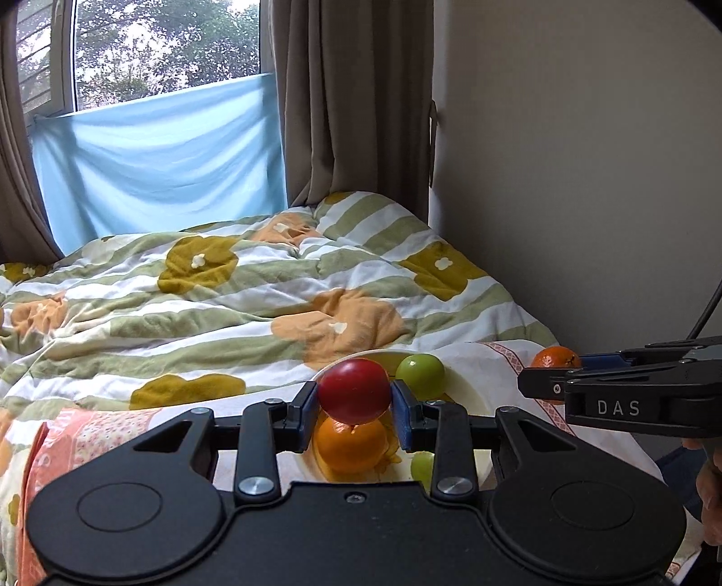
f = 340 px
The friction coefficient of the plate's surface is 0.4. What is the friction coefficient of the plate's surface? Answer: The friction coefficient of the plate's surface is 0.4.
When you look at this photo, can you tell me which of the two, the smooth round red tomato located at (x=354, y=389) or the surface at (x=371, y=128), is positioned farther away from the camera that took it? Answer: the surface at (x=371, y=128)
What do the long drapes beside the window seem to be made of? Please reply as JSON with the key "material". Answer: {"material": "fabric"}
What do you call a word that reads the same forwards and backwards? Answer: A palindrome
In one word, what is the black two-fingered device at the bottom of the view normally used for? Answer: Gripping
I'm wondering how far the smooth round red tomato located at (x=354, y=389) is from the surface at (x=246, y=176). Answer: 55.9 inches
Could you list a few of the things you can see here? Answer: Gripper, plate, round fruit, patterned bedding, curtains, window
